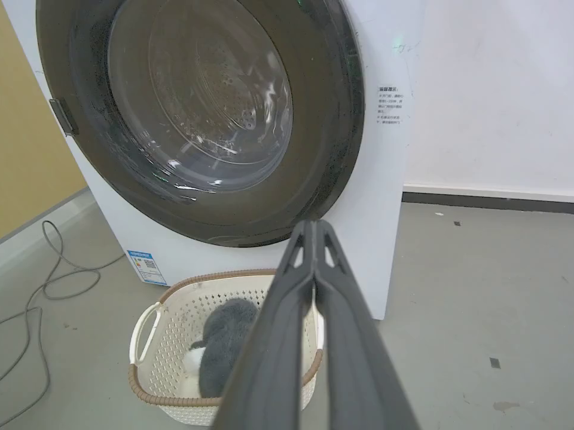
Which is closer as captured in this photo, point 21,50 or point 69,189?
point 21,50

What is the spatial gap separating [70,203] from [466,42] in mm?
1401

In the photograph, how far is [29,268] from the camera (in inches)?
37.10

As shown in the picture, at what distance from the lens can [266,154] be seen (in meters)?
0.490

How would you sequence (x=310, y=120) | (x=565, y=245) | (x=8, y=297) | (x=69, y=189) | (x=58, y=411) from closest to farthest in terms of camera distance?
1. (x=310, y=120)
2. (x=58, y=411)
3. (x=565, y=245)
4. (x=8, y=297)
5. (x=69, y=189)

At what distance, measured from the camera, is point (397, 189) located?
1.390ft

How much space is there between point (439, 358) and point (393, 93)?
1.670 ft

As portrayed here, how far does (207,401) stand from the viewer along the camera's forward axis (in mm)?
415

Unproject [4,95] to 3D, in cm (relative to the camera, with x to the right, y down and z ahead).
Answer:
(-85.5, -36.1, 89.8)

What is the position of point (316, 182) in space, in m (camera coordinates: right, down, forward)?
(0.042, -0.046, 0.412)

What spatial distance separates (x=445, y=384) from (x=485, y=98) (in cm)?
71.2

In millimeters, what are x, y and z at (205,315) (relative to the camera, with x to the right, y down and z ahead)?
(-172, 215, 636)

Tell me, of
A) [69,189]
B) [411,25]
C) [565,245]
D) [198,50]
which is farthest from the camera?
[69,189]

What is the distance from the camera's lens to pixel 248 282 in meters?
0.607

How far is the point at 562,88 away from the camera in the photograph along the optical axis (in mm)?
678

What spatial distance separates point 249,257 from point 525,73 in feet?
2.699

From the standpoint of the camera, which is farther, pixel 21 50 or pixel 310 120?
pixel 21 50

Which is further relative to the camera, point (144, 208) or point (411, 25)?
point (144, 208)

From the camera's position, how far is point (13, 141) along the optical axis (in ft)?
3.083

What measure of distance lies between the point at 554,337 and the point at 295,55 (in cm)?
72.9

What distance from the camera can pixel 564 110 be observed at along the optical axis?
0.702 m

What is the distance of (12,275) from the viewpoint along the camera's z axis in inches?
36.41

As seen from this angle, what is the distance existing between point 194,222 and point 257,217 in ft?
0.418
